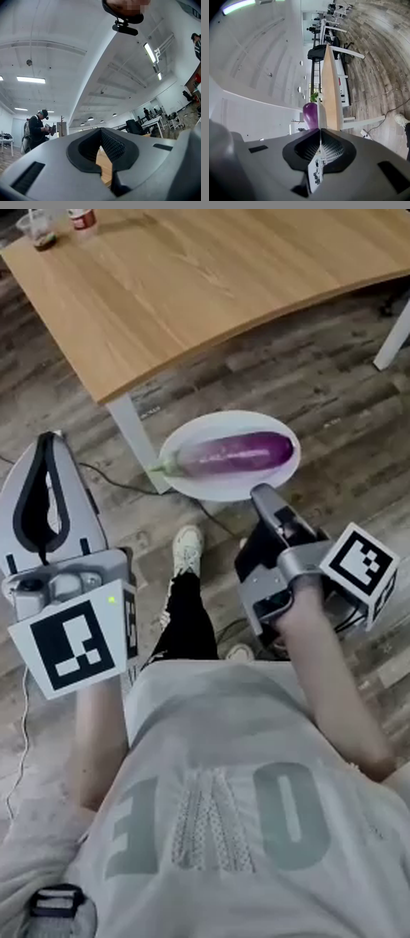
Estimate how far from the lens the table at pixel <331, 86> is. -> about 54.8 centimeters
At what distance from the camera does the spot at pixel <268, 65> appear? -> about 272.2 centimeters
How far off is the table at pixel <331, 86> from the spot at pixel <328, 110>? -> about 26.2 centimeters
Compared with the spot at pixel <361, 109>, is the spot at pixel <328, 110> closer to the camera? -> yep
